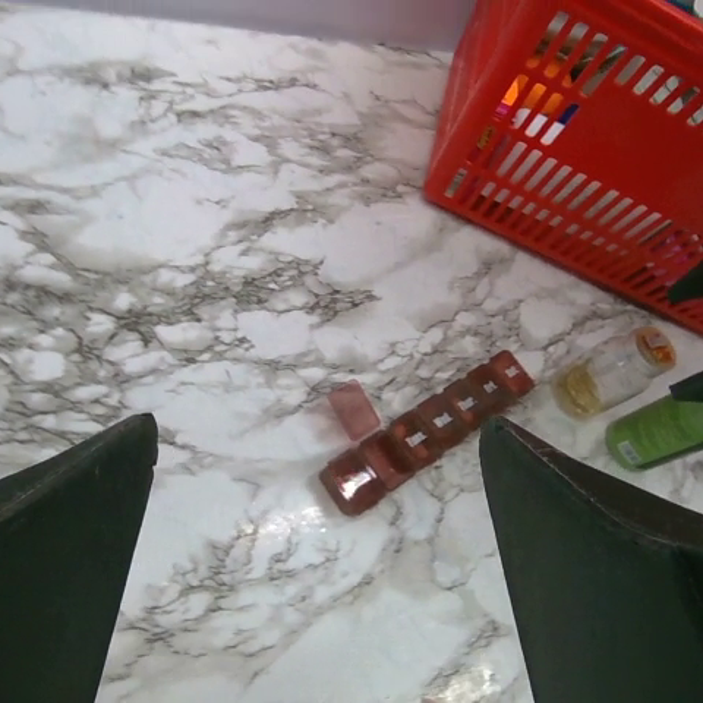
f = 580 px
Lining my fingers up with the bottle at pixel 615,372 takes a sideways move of 222 millimetres to the right.
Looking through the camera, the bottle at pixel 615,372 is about 447 millimetres away.
